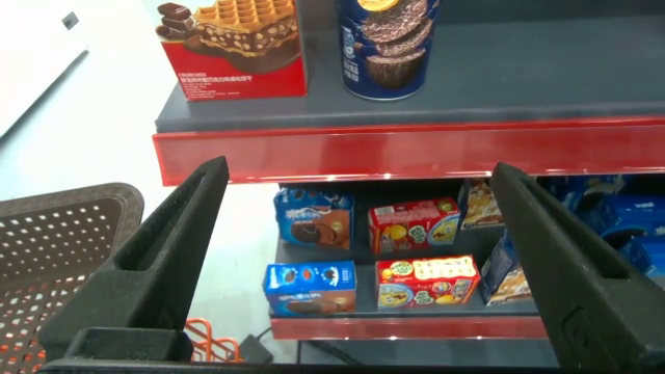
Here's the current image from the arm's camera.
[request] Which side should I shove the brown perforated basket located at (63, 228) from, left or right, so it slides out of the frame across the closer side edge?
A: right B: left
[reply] A: right
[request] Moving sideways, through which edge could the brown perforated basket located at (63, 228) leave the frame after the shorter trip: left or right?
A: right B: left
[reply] B: left
